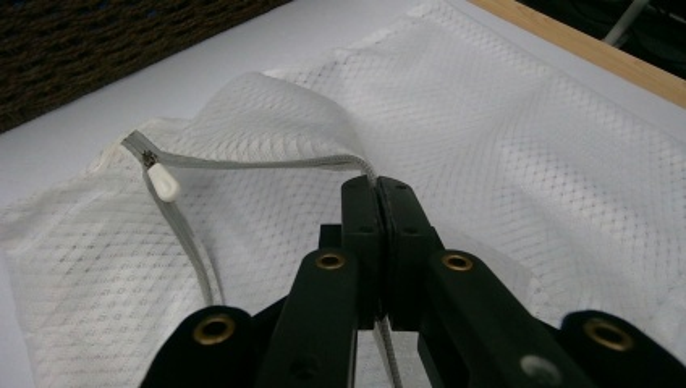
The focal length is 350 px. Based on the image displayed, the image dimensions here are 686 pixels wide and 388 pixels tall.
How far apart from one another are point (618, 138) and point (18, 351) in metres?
0.382

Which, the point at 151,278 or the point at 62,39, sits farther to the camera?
the point at 62,39

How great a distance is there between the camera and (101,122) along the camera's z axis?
0.250 metres

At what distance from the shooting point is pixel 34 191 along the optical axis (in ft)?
0.719

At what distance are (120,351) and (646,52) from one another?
5.539ft

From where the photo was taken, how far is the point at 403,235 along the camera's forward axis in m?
0.080

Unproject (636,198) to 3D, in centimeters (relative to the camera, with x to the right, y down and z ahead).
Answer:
(18.9, 0.3, 22.4)

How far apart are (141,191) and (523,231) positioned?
0.218m

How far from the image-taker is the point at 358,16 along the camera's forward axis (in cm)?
31.8

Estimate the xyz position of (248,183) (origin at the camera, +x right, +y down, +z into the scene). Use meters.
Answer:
(-0.059, -0.006, 0.220)

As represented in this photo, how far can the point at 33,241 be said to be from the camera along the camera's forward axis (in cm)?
19.7

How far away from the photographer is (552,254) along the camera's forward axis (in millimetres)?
202

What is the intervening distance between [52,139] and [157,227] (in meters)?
0.120

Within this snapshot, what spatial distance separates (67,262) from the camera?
0.189 m

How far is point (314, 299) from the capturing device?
0.062 metres

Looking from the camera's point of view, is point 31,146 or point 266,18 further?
point 266,18

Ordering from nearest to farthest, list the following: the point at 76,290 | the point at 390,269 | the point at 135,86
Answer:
the point at 390,269
the point at 76,290
the point at 135,86

